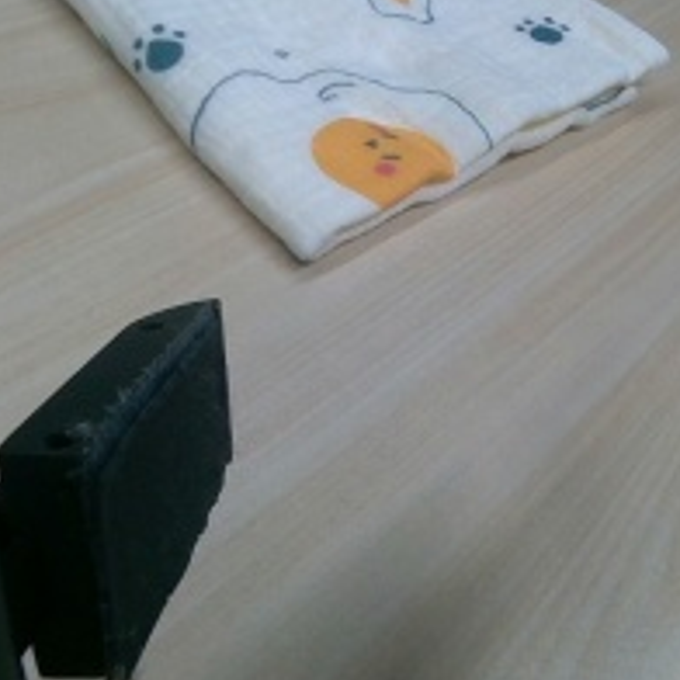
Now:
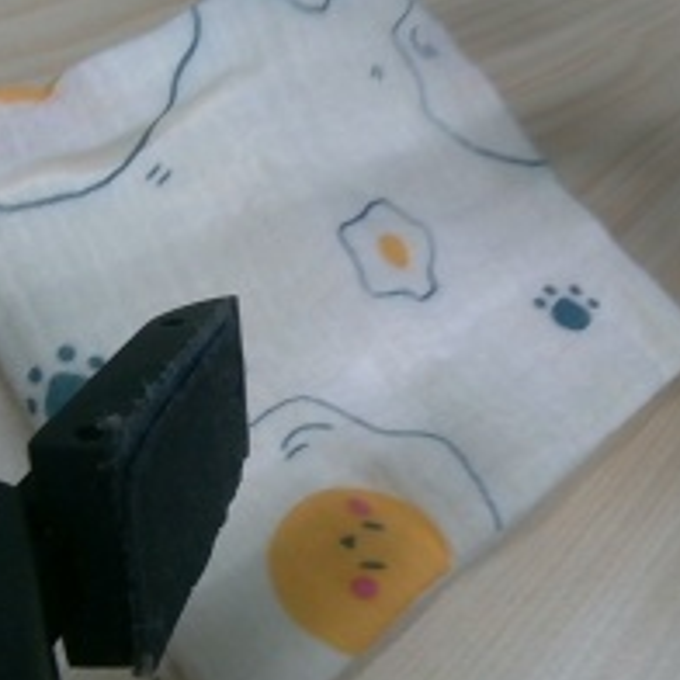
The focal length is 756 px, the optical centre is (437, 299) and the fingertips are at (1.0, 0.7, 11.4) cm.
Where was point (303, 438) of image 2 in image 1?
[333, 91]
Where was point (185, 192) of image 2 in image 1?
out of view
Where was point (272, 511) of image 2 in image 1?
[313, 124]
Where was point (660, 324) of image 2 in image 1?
[623, 38]
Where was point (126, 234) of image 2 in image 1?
out of view
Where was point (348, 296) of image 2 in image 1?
[363, 14]
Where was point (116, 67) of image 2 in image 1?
out of view
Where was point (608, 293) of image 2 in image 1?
[577, 21]
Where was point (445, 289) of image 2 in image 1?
[440, 20]
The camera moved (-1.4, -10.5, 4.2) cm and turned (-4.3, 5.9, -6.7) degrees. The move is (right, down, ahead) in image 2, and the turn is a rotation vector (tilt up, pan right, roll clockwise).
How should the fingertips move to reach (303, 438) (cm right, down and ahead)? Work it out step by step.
Same point in image 1: (333, 91)
Lens distortion: small
Without the rotation = (333, 91) rotated by (4.3, -5.9, 6.7) degrees = (279, 8)
Parallax in y = 8 - 438 = -430 px
Pixels from centre = 8 - 299 = -291 px
Depth = (focal length * move down - pixels from centre * move ahead) / parallax = (756 * (-10.5) - (-291) * 4.2) / (-430) = (-7938 - (-1222.2)) / (-430) = -6715.8 / (-430) = 15.6 cm
Right of the camera = (x - centre x) * depth / focal length = (303 - 437) * 15.6 / 756 = -2.8 cm
Down from the camera = (y - centre y) * depth / focal length = (438 - 299) * 15.6 / 756 = 2.9 cm
Offset = (right, down, depth) - fingertips = (-2.8, 2.9, 15.6) - (1.0, 0.7, 11.4) = (-3.8, 2.2, 4.2) cm
Between the fingers? no
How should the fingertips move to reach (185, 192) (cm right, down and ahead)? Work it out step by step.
Same point in image 1: out of view, so can't triangulate
Depth by eye ≈ 17.1 cm
Right of the camera = (x - centre x) * depth / focal length = (185 - 437) * 17.1 / 756 = -5.7 cm
Down from the camera = (y - centre y) * depth / focal length = (192 - 299) * 17.1 / 756 = -2.4 cm
Offset = (right, down, depth) - fingertips = (-5.7, -2.4, 17.1) - (1.0, 0.7, 11.4) = (-6.7, -3.1, 5.7) cm
Between the fingers? no
